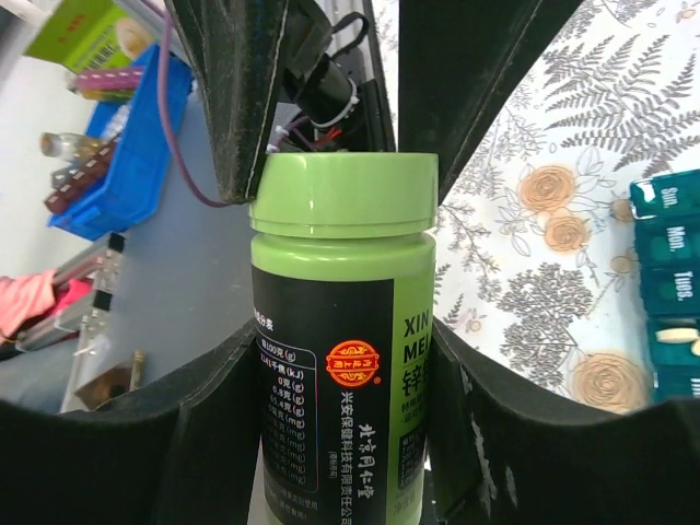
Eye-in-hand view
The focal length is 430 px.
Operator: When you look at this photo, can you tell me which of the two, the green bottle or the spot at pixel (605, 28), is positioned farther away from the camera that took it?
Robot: spot at pixel (605, 28)
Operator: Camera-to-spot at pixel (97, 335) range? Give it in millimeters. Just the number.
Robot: 659
